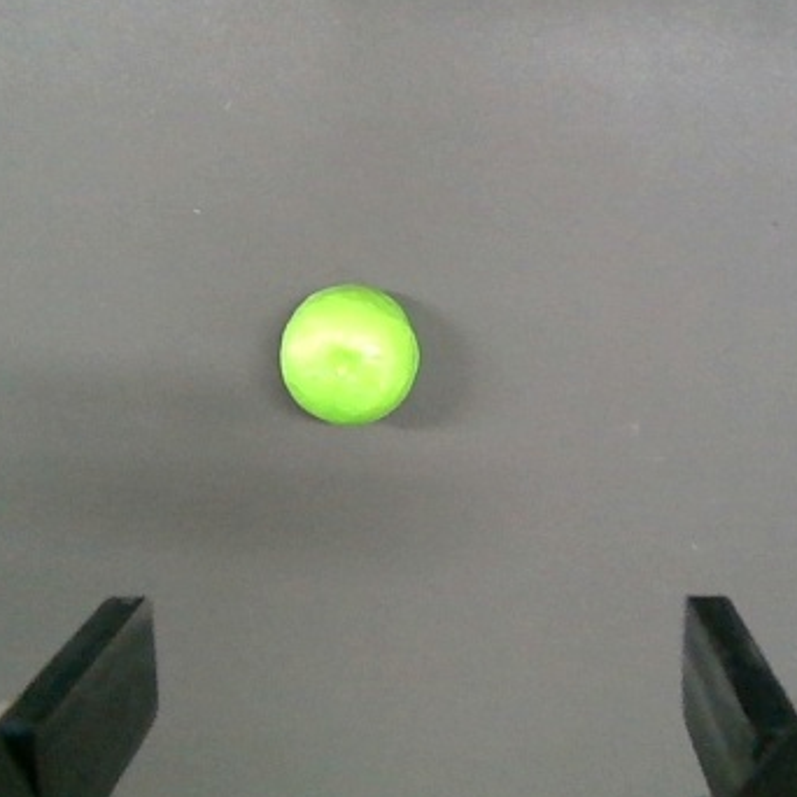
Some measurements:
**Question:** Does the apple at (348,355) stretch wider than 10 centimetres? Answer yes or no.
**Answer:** no

